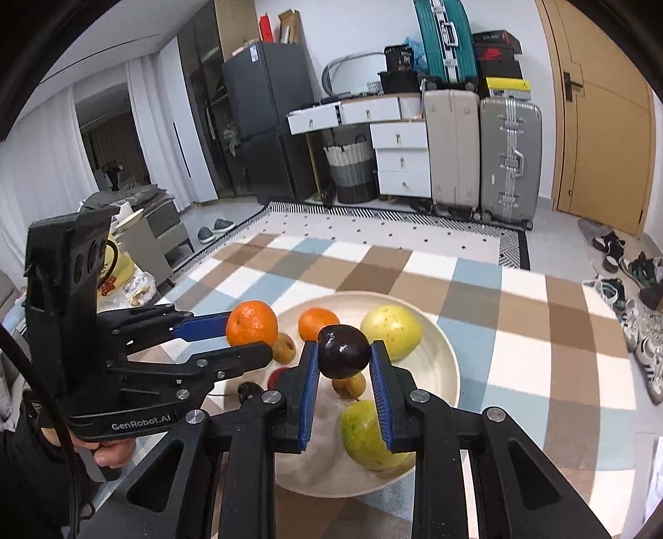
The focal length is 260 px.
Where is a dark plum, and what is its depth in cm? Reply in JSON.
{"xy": [344, 351], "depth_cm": 11.7}
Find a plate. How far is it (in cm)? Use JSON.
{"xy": [450, 365], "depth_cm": 20.0}
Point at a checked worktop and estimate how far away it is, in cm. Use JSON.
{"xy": [535, 353], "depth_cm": 20.9}
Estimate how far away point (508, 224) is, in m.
1.377
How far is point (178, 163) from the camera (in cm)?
281.0
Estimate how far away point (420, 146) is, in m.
1.377
